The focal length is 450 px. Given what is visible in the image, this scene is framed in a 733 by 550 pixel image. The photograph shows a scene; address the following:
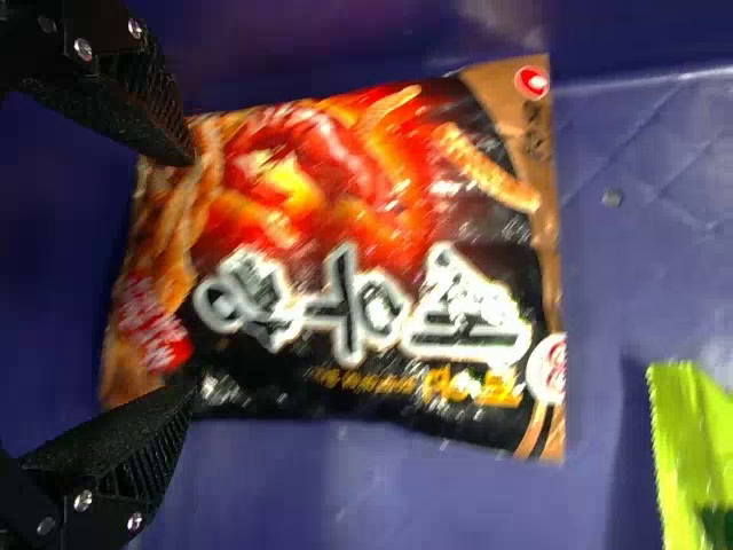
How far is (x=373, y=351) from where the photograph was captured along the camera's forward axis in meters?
0.177

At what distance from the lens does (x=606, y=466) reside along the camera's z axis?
0.180m

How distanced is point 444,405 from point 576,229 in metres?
0.098

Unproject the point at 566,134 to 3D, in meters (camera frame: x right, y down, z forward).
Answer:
(0.090, -0.064, 0.208)

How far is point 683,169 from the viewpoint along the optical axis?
19.3 cm

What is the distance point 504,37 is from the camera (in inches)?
7.25

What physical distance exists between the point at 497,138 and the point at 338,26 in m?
0.078

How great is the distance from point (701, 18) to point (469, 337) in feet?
0.503

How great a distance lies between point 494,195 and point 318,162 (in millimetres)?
72

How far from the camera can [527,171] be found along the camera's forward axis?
0.173m

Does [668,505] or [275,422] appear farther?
[275,422]

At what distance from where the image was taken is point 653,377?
0.567 ft

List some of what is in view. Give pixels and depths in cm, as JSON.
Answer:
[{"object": "bright green bag", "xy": [695, 446], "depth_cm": 15.5}]

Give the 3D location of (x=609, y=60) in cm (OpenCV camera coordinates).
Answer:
(10.5, -9.3, 19.6)

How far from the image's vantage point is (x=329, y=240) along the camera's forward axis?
182 millimetres

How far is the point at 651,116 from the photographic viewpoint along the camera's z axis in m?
0.200
